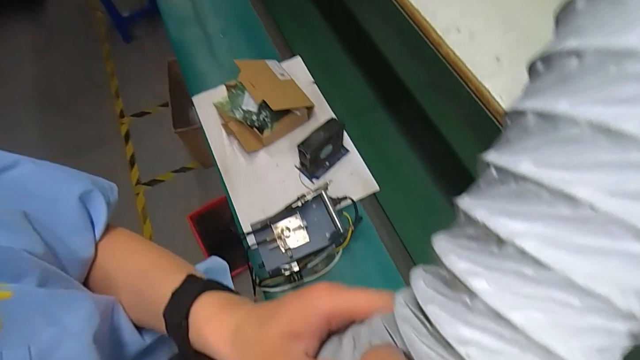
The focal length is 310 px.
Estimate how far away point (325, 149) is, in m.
0.743
